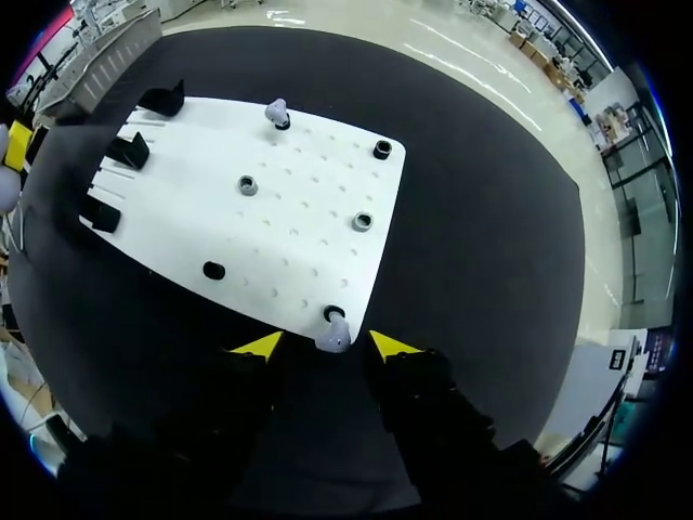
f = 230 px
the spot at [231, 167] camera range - 14.9 cm
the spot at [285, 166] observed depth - 15.3 cm
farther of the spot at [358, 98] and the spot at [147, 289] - the spot at [358, 98]
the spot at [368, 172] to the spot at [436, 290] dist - 10.0 cm
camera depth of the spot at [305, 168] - 15.5 cm
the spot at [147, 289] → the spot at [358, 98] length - 24.4 cm
